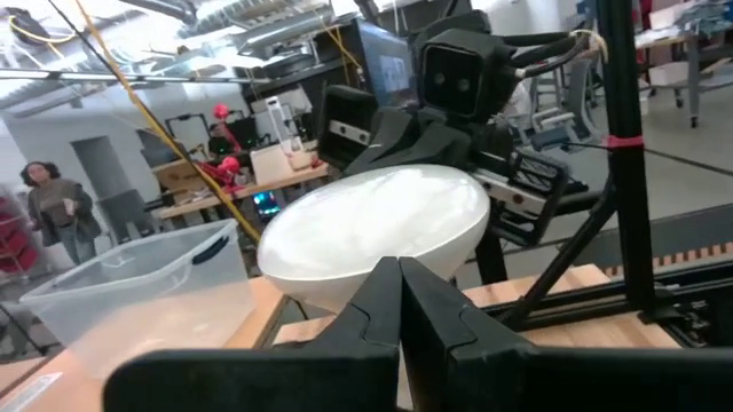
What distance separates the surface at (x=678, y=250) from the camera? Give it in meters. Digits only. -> 2.180
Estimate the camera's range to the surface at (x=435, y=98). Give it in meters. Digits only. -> 0.258
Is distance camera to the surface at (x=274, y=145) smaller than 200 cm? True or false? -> false
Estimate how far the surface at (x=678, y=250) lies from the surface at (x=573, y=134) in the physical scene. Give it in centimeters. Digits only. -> 121.5
